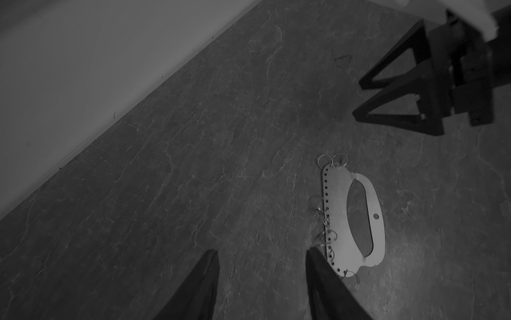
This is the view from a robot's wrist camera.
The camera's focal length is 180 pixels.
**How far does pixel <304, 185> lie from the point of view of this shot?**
The picture puts pixel <304, 185> at a depth of 29cm.

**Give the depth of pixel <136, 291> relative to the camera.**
Measured from the camera, pixel <136, 291> is 25cm away.

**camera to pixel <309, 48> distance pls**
The camera's distance to pixel <309, 48> comes out to 42cm.

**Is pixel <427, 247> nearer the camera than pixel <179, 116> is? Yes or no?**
Yes

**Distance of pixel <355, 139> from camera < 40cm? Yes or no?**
Yes

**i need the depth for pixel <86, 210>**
Pixel <86, 210> lies at roughly 30cm from the camera.

